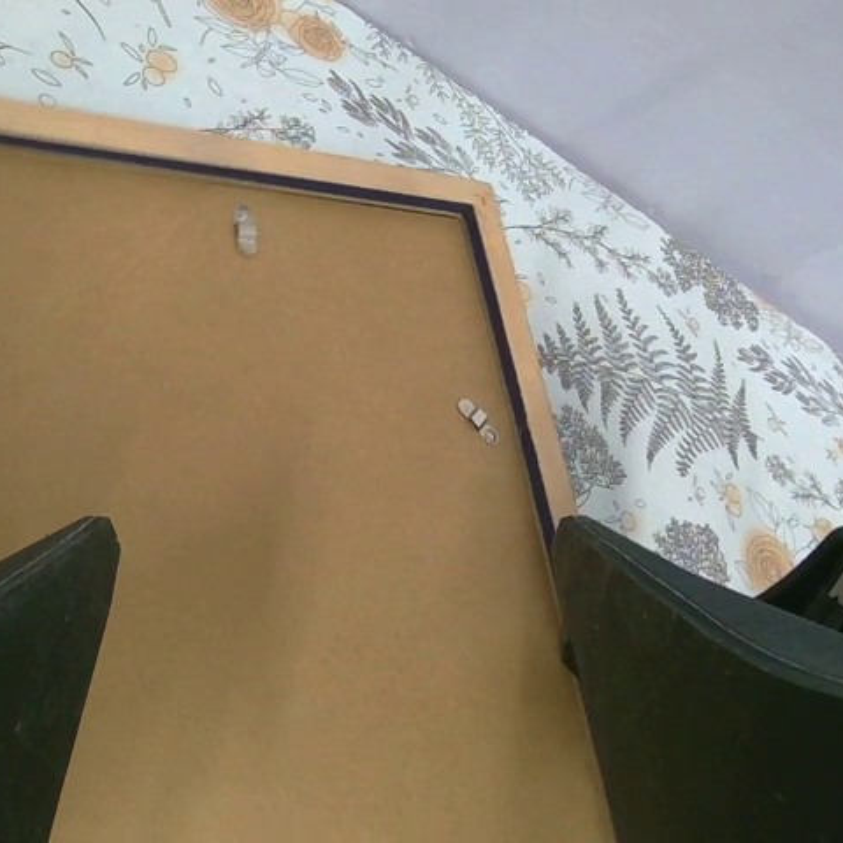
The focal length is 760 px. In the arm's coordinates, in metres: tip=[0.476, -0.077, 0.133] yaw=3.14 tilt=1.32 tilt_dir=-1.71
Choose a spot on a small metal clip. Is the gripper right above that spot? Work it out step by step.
Small metal clip: pixel (244, 223)
Where the gripper would land: (184, 613)
Gap right in the image ≈ 0.011 m
Gap up in the image ≈ 0.155 m
Image right, in the arm's axes = (cos(yaw), sin(yaw)) = (cos(3.14), sin(3.14)) = (-1.000, 0.002)
Image up, in the arm's axes = (-sin(yaw), cos(yaw)) = (-0.002, -1.000)
Move = gap right * image right + gap up * image up = 0.011 * (-1.000, 0.002) + 0.155 * (-0.002, -1.000) = (-0.011, -0.155) m
New position = tip + move = (0.476, -0.077) + (-0.011, -0.155) = (0.465, -0.232) m
Distance to move = sqrt((-0.011)^2 + (-0.155)^2) = 0.155 m
Lined up (within 0.02 m)? 0.155 >= 0.02, so no
